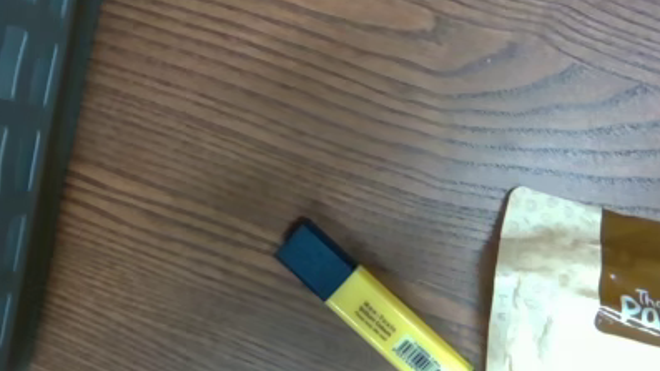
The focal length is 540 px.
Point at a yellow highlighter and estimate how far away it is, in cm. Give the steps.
Pixel: (321, 265)
Edge pixels: (361, 334), (395, 297)
Size in the image = sqrt((395 - 361)^2 + (334 - 297)^2) = 50 px
Actual size ≈ 2.4 cm
Distance = focal length * actual size / size in the image = 540 * 2.4 / 50 = 25.9 cm
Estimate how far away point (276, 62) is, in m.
0.26
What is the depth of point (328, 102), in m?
0.26
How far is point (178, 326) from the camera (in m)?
0.28
